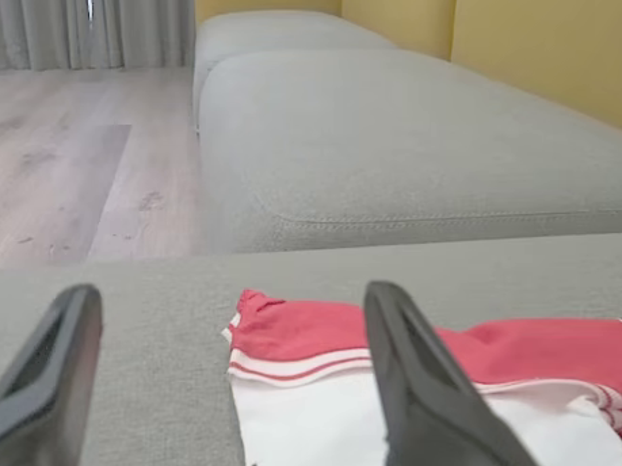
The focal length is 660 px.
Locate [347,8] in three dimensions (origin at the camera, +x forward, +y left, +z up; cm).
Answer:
(262.5, -13.5, 87.2)

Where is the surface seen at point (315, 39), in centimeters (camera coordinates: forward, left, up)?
(178.2, -0.7, 51.3)

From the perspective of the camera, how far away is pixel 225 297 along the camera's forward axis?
0.391m

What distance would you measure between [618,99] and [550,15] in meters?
0.274

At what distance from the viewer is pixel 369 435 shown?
0.816ft

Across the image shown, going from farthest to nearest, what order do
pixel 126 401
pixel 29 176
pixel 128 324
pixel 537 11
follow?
pixel 29 176, pixel 537 11, pixel 128 324, pixel 126 401

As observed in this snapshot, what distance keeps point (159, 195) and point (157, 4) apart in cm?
217.7

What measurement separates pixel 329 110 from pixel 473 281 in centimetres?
54.8

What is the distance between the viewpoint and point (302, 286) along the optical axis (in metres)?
0.407

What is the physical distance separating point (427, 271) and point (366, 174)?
11.25 inches

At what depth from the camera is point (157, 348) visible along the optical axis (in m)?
0.331

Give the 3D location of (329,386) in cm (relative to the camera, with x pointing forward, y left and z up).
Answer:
(27.3, -0.7, -6.3)

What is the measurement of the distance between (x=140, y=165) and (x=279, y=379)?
170.4 cm

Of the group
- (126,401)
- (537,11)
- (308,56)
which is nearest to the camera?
(126,401)

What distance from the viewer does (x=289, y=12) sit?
2475 millimetres

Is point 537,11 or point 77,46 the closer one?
point 537,11

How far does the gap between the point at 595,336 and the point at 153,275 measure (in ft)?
0.852

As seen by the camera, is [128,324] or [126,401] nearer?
[126,401]

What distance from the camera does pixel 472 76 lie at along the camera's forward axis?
1.275 meters

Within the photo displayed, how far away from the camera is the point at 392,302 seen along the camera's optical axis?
3.84 inches

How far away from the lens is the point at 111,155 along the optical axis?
196.6 cm

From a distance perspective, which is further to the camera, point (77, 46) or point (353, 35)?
point (77, 46)

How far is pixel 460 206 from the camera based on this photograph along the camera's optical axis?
2.185 feet
